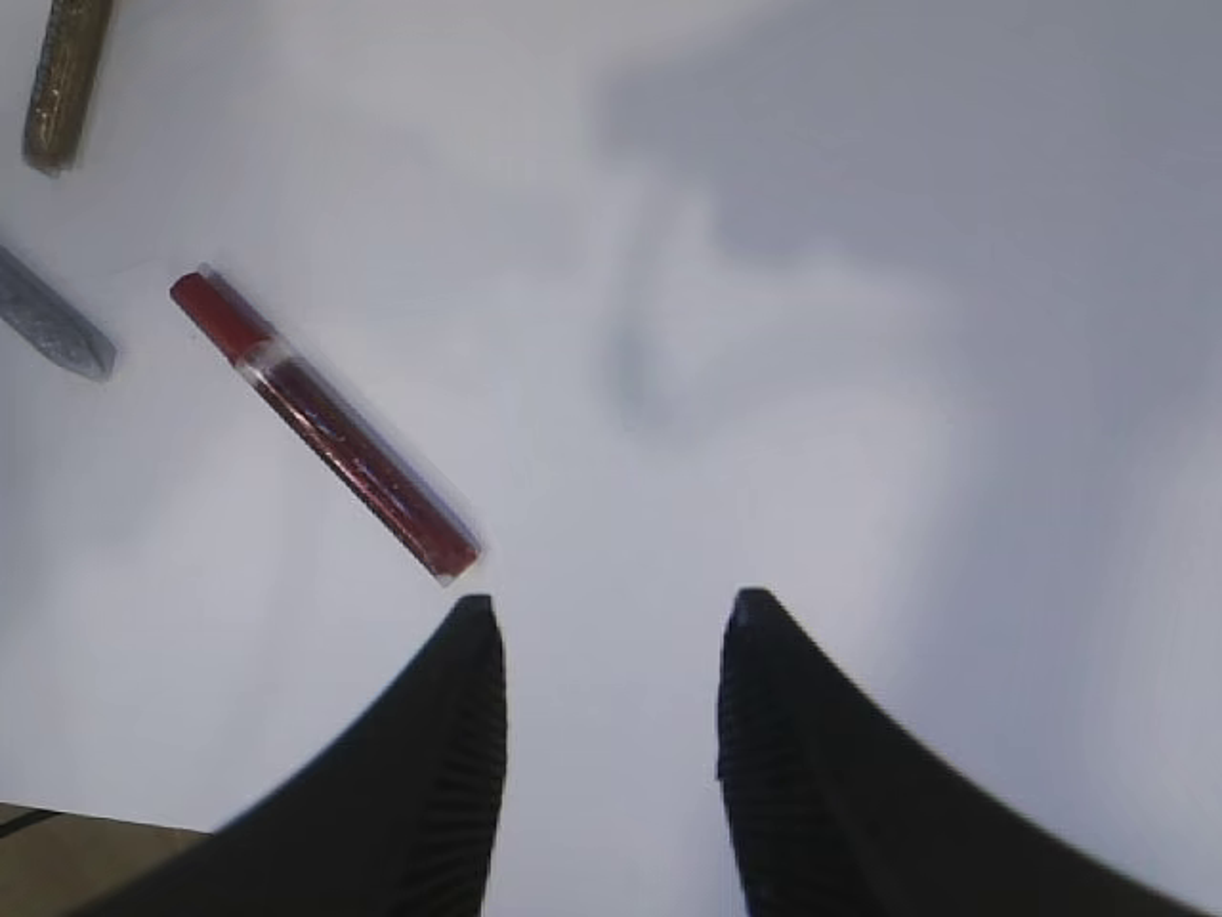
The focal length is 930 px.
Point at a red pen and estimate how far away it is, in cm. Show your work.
Location: (312, 409)
Edges: (185, 277), (466, 569)
Size in the image = sqrt((466 - 185)**2 + (569 - 277)**2) = 405 px
Actual size ~ 13.0 cm
Distance from the camera = focal length * actual size / size in the image = 930 * 13.0 / 405 = 29.9 cm
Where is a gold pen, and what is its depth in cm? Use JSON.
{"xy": [65, 37], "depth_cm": 30.0}
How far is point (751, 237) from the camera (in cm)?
26.0
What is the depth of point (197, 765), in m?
0.352
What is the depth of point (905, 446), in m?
0.258
